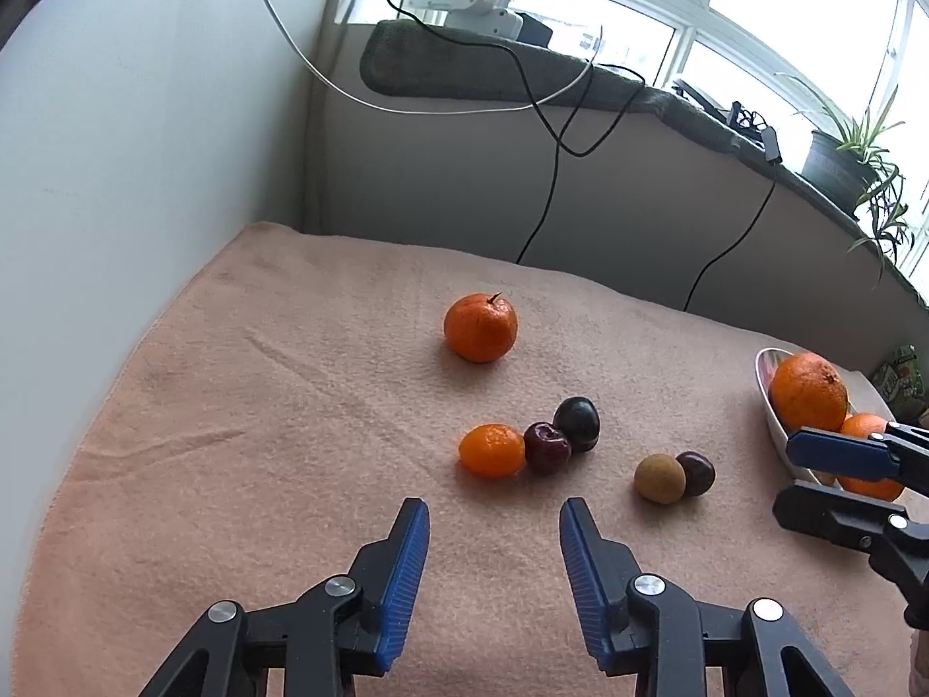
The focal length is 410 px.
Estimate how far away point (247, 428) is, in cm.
16.0
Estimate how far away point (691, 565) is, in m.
0.170
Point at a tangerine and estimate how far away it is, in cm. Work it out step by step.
Location: (493, 449)
Endpoints: (458, 450), (524, 450)
Apparent span = 524 - 458 = 66 px
Actual span ≈ 2.8 cm
Distance = focal length * actual span / apparent span = 410 * 2.8 / 66 = 17.4 cm
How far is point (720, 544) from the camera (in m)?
0.183
